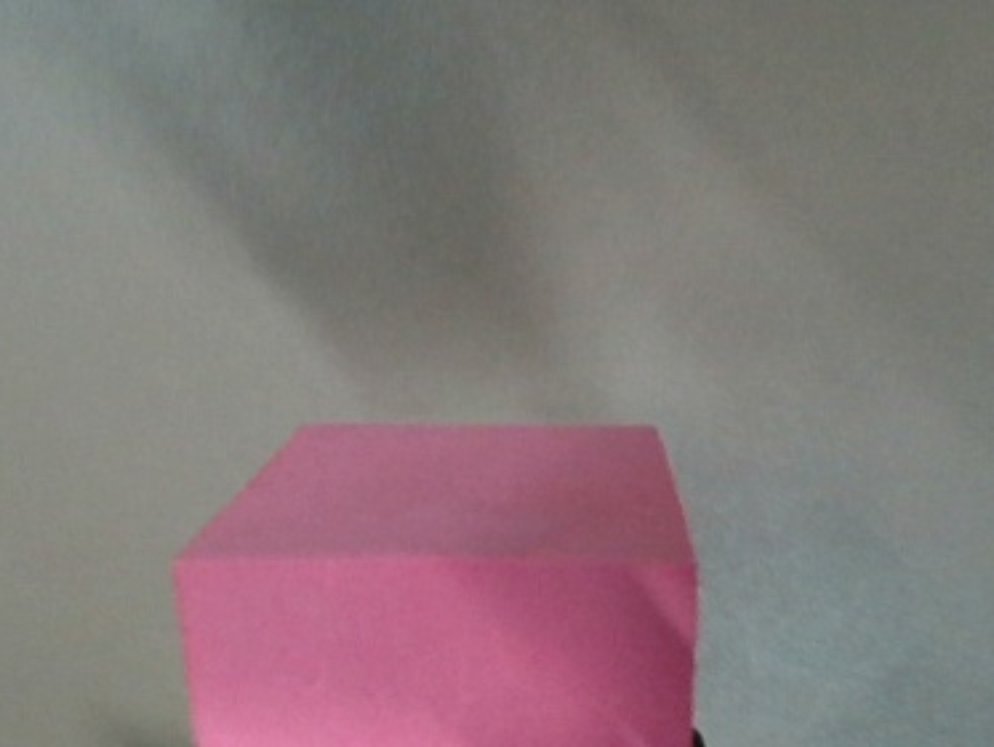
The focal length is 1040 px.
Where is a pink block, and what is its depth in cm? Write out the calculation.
Pixel: (438, 620)
Edges: (194, 713), (692, 718)
Apparent size = sqrt((692 - 194)^2 + (718 - 713)^2) = 498 px
Real size: about 5.8 cm
Depth = focal length * real size / apparent size = 1040 * 5.8 / 498 = 12.1 cm
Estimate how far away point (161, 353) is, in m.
0.267
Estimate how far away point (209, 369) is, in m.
0.267
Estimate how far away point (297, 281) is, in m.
0.260
